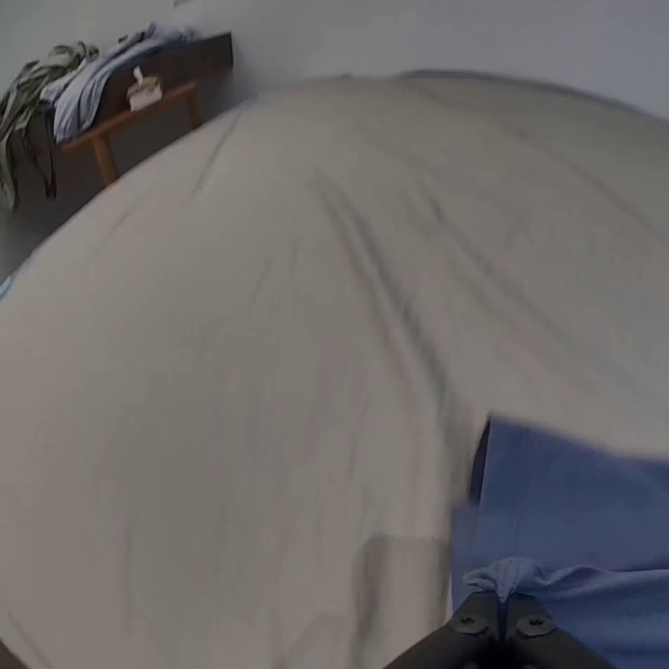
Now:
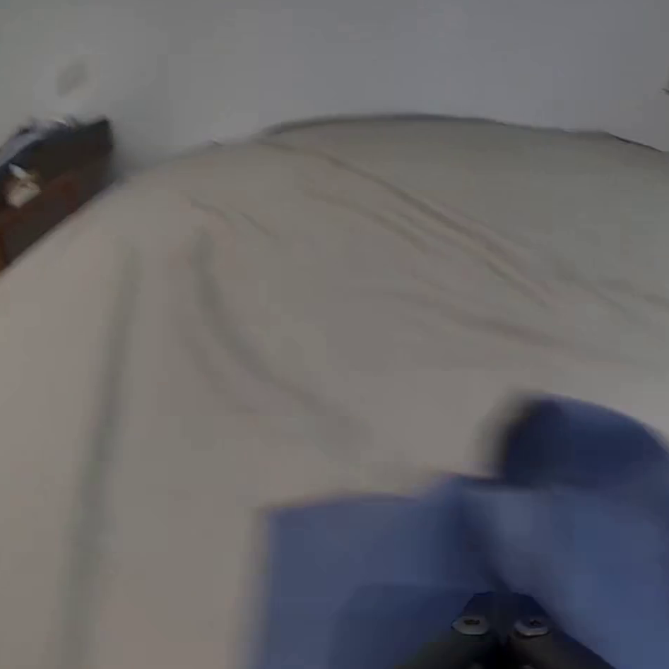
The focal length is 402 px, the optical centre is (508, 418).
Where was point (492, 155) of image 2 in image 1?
out of view
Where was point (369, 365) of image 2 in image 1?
out of view
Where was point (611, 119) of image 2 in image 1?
out of view
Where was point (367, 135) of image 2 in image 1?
[546, 116]
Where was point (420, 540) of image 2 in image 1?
out of view
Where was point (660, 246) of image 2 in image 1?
out of view
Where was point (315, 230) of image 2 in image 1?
[572, 232]
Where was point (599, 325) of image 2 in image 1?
out of view
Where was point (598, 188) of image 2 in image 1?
out of view
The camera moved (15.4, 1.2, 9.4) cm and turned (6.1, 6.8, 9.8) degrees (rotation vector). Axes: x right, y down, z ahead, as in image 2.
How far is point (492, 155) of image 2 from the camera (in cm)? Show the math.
Same point in image 1: out of view, so can't triangulate
Estimated depth ≈ 51.4 cm
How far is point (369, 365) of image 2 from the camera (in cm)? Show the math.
Same point in image 1: out of view, so can't triangulate
Estimated depth ≈ 19.7 cm
